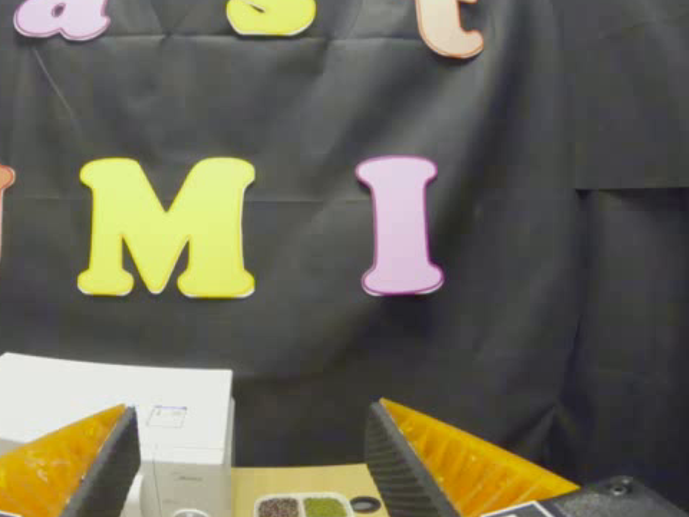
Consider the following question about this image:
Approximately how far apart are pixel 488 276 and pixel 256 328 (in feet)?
1.649

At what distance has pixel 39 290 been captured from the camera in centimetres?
76.0

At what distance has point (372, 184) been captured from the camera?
89.0 cm

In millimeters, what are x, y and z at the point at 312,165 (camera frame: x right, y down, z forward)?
(-59, -204, 873)

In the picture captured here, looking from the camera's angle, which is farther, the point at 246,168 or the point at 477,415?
the point at 477,415

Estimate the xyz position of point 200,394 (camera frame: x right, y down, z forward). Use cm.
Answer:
(-19.9, 22.6, 60.9)

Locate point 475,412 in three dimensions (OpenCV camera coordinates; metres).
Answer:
(0.323, 0.403, 0.986)

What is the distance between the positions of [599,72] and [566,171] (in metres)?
0.280

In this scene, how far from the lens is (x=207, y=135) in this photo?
0.832m

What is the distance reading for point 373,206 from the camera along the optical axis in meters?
0.895

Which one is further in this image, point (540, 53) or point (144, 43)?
point (540, 53)

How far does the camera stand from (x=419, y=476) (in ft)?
0.333

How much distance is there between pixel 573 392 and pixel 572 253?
0.379 m

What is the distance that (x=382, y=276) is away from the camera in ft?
2.990

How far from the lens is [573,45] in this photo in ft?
2.960

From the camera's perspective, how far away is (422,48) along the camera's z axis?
2.913ft

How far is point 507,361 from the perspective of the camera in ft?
3.223

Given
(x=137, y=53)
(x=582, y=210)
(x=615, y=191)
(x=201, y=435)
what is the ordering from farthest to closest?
(x=582, y=210) > (x=615, y=191) > (x=137, y=53) > (x=201, y=435)

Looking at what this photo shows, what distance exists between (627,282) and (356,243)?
61.3cm

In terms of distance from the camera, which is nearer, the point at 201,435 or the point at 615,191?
the point at 201,435

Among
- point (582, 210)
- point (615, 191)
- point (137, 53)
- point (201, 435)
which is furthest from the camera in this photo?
point (582, 210)

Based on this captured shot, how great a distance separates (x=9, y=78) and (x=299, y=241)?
727 mm

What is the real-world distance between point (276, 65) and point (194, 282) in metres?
0.518
